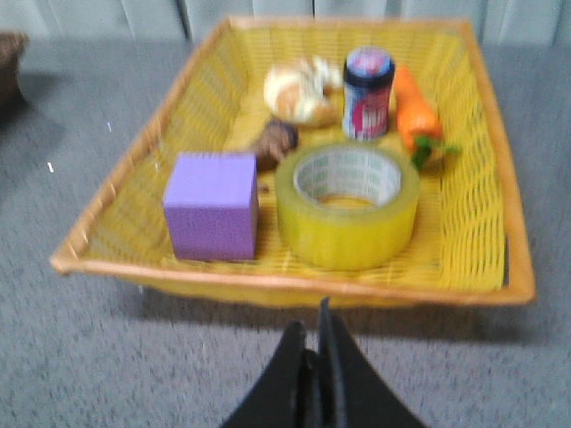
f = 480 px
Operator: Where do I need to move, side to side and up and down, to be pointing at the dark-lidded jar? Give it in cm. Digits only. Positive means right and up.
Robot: [5.2, 5.1]
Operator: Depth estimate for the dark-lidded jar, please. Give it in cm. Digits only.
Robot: 44.1
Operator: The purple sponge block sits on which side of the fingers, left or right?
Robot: left
